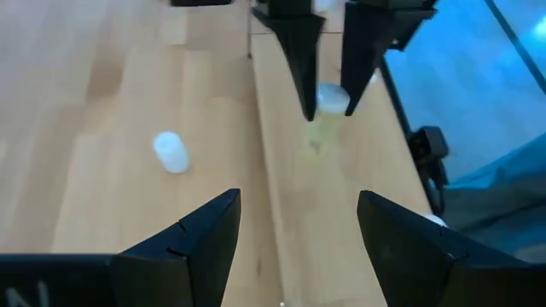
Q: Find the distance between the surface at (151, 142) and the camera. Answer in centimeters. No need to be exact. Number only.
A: 39
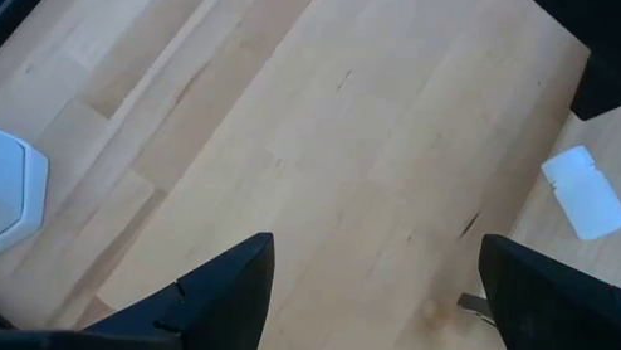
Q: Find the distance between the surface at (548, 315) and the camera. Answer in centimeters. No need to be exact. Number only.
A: 7
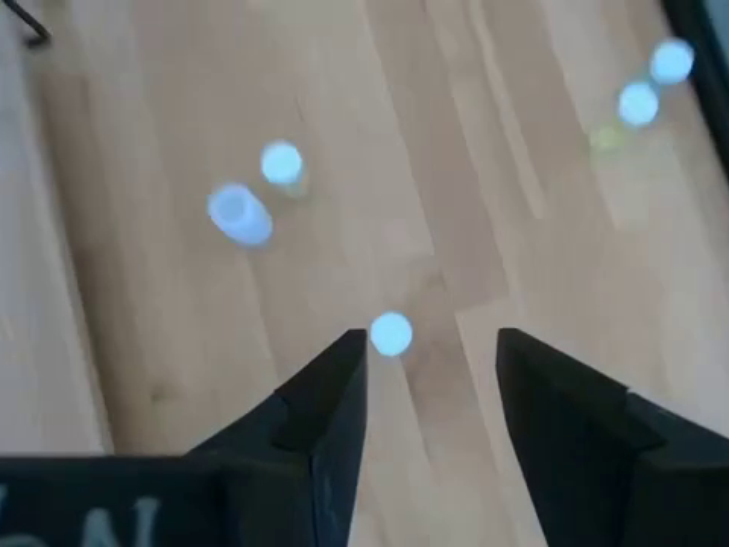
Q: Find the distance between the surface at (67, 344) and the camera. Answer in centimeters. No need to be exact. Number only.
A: 33
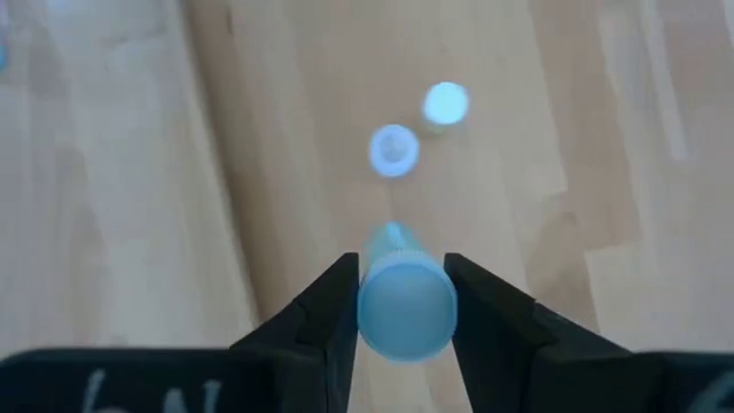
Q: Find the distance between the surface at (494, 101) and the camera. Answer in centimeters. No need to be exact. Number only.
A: 29
